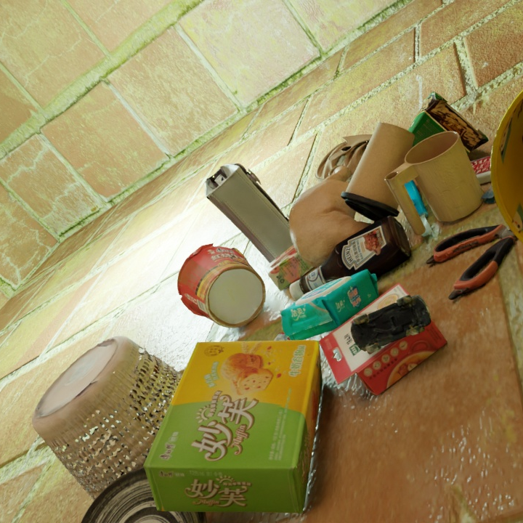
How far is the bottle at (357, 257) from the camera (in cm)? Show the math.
Opposite edges: (292, 299), (405, 231)
Actual size across the line of sight: about 19.7 cm
Size in the image = sqrt((405 - 292)^2 + (299 - 231)^2) = 132 px
Focal length: about 670 px
Depth = focal length * actual size / size in the image = 670 * 19.7 / 132 = 100.0 cm
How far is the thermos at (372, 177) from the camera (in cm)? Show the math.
Opposite edges: (407, 130), (363, 215)
Actual size across the line of sight: about 14.5 cm
Size in the image = sqrt((407 - 363)^2 + (215 - 130)^2) = 96 px
Depth = focal length * actual size / size in the image = 670 * 14.5 / 96 = 101.2 cm
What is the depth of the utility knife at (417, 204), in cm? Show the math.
Opposite edges: (409, 180), (429, 237)
Actual size across the line of sight: about 9.5 cm
Size in the image = sqrt((429 - 409)^2 + (237 - 180)^2) = 60 px
Depth = focal length * actual size / size in the image = 670 * 9.5 / 60 = 106.1 cm
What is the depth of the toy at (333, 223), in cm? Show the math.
Opposite edges: (345, 166), (312, 266)
Actual size across the line of sight: about 17.6 cm
Size in the image = sqrt((345 - 312)^2 + (266 - 166)^2) = 105 px
Depth = focal length * actual size / size in the image = 670 * 17.6 / 105 = 112.3 cm
